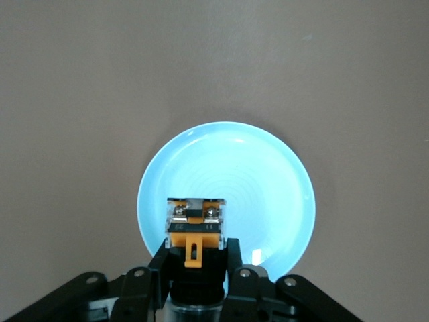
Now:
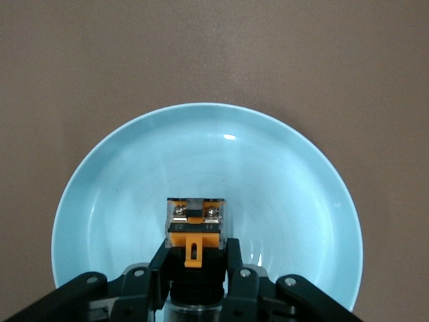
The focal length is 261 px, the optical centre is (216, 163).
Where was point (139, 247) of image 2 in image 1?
hidden
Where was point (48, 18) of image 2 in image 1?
[139, 66]
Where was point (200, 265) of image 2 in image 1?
moved
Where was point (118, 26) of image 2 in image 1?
[179, 72]
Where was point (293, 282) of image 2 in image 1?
on the gripper
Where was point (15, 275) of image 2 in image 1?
[109, 217]
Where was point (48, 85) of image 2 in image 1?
[136, 105]
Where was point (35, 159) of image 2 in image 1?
[125, 149]
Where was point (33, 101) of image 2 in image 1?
[126, 114]
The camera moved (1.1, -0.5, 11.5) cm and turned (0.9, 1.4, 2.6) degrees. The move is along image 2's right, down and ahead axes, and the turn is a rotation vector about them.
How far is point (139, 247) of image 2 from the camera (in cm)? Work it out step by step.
Same point in image 1: hidden, so can't triangulate
Depth by eye ≈ 17.0 cm
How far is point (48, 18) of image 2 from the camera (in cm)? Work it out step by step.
Same point in image 1: (139, 66)
Lens distortion: small
Corrected for the turn = (139, 66) rotated by (-0.9, -1.4, -2.6) degrees = (128, 74)
Disparity in x = 128 - 48 = 80 px
Pixels from centre = 128 - 216 = -88 px
Depth = (focal length · move right - pixels from centre · move ahead) / disparity = (261 · 1.1 - (-88) · 11.5) / 80 = (287.1 - (-1012)) / 80 = 1299.1 / 80 = 16.2 cm
